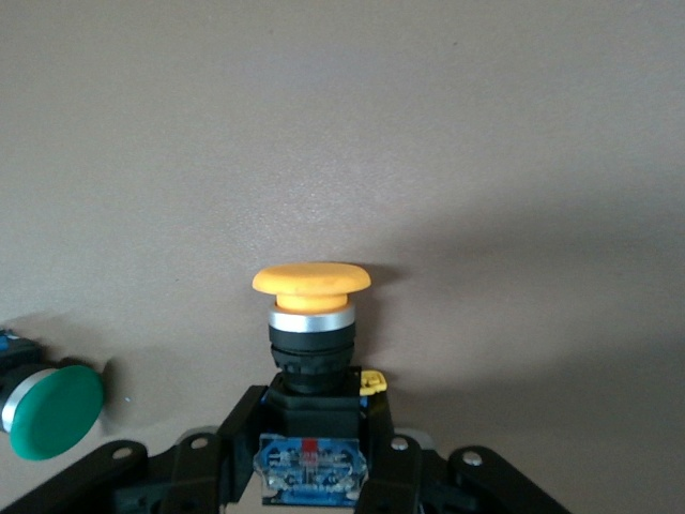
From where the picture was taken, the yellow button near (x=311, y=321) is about 13.1 cm away.
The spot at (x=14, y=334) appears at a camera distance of 20.1 cm.
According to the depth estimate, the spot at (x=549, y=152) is 13.8 cm from the camera.
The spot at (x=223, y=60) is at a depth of 16.4 cm.
